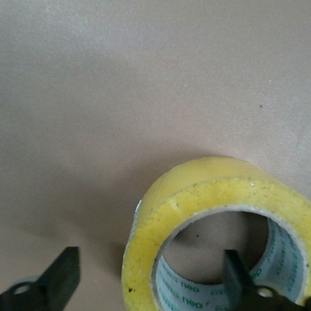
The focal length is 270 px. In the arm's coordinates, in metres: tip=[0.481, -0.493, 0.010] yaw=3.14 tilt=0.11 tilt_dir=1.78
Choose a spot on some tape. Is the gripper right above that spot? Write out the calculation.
Tape: at (221, 196)
Where the gripper would land: (151, 265)
Error right in the image ≈ 0.033 m
Error up in the image ≈ 0.056 m
Image right, in the arm's axes = (cos(yaw), sin(yaw)) = (cos(3.14), sin(3.14)) = (-1.000, 0.002)
Image up, in the arm's axes = (-sin(yaw), cos(yaw)) = (-0.002, -1.000)
Move = error right × image right + error up × image up = 0.033 × (-1.000, 0.002) + 0.056 × (-0.002, -1.000) = (-0.033, -0.056) m
New position = tip + move = (0.481, -0.493) + (-0.033, -0.056) = (0.448, -0.549) m
Length of the move = √((-0.033)² + (-0.056)²) = 0.065 m
Lined up (within 0.02 m)? 0.065 ≥ 0.02, so no
